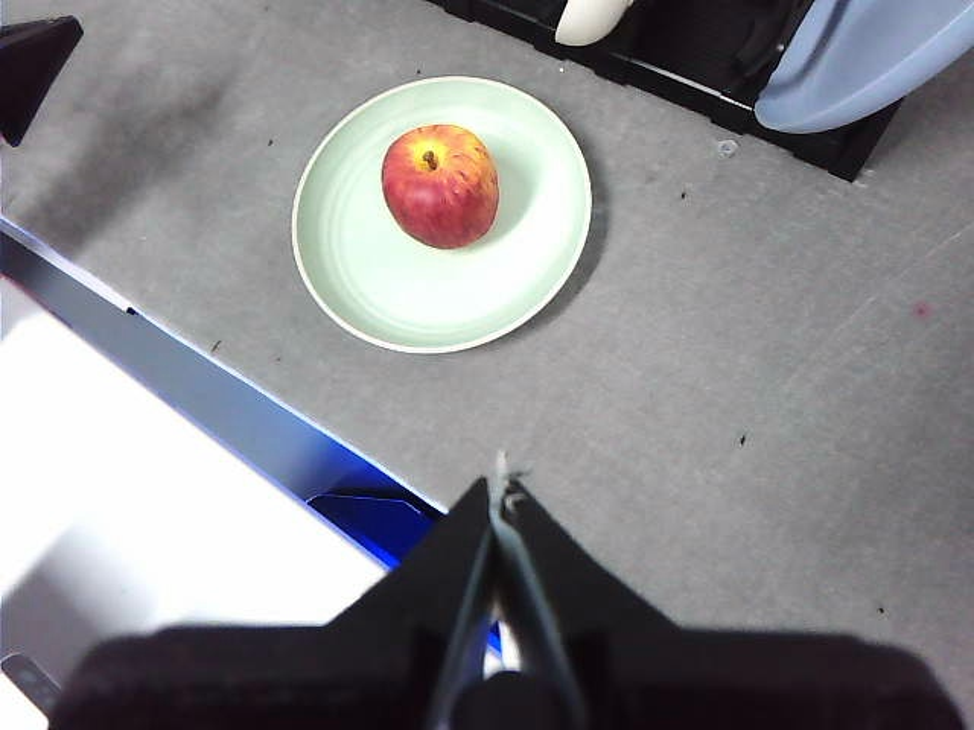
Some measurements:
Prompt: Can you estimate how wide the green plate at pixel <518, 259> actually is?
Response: ~19.9 centimeters

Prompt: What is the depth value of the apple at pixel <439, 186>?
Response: ~39.9 centimeters

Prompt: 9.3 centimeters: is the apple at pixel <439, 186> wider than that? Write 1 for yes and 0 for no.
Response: 0

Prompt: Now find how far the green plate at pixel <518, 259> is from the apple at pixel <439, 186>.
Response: ~7.9 centimeters

